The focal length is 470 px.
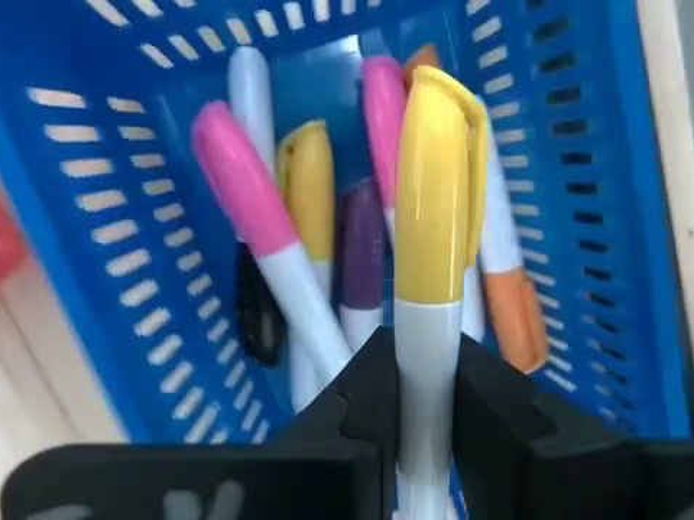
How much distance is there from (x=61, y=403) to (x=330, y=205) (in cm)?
10.8

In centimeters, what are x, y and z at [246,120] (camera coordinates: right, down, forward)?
(-2.6, -3.6, 12.2)

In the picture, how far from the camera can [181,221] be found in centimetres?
13.0

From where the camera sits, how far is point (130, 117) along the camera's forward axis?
118mm

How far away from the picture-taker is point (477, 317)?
0.137 meters

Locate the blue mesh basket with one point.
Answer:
(156, 230)

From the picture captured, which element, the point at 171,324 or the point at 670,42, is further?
the point at 670,42

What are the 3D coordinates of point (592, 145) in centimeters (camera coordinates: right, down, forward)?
(5.2, -2.5, 9.6)

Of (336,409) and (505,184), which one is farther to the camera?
(505,184)

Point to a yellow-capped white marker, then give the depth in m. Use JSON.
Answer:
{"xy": [433, 217], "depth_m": 0.074}

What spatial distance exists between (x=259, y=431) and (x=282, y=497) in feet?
0.365

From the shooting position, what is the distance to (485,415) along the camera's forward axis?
0.070 m

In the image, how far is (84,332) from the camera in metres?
0.090

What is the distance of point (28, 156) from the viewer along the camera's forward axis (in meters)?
0.085

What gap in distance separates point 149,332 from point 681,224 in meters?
0.164

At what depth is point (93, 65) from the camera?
0.104m

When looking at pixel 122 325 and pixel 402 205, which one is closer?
pixel 402 205

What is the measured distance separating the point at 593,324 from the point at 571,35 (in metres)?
0.068

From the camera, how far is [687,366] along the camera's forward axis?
0.161 m
